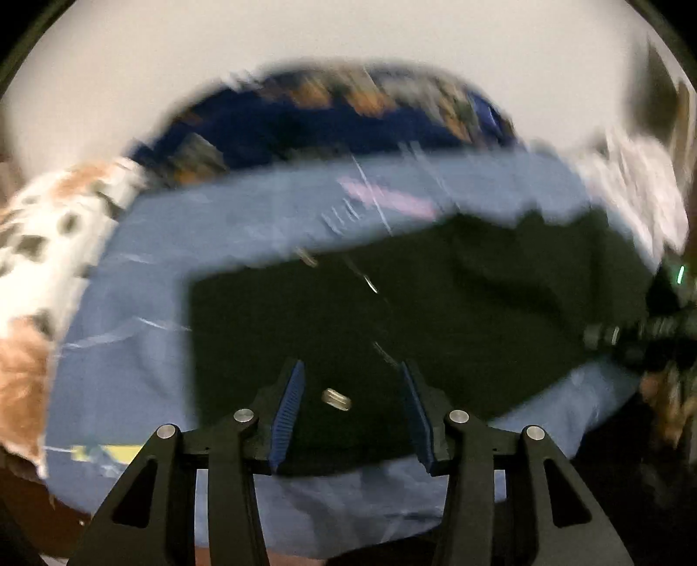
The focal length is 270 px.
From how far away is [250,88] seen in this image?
363mm

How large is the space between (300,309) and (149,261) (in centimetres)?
22.6

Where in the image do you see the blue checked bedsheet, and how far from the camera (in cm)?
(140, 279), 24.7 cm

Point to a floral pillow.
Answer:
(39,244)

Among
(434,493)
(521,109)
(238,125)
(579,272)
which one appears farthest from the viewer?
(521,109)

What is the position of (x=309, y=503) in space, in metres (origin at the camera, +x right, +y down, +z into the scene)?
(-0.026, 0.133, 0.133)

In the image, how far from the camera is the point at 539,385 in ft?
0.588

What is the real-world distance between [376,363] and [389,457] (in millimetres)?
68

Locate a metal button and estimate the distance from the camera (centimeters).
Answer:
[336,399], 17.1 centimeters

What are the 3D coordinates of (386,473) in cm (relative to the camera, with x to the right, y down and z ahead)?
(2.4, 11.6, 14.6)

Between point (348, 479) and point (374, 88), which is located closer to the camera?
point (348, 479)

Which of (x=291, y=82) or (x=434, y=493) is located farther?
(x=291, y=82)

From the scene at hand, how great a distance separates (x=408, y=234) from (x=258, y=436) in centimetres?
24.1

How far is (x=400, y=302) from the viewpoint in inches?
8.70

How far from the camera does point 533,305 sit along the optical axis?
8.76 inches

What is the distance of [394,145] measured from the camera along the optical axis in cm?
41.9

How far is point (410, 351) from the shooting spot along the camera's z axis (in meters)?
0.195

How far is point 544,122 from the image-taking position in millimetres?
607

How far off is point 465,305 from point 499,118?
2.265 ft

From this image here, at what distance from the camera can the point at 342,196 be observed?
34.5 cm
